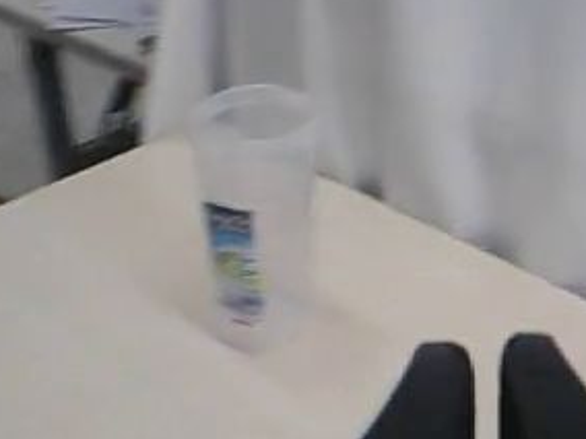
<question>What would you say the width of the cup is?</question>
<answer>Approximately 71mm.</answer>
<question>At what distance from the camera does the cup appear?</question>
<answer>Approximately 684mm.</answer>
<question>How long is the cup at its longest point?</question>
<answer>Approximately 185mm.</answer>
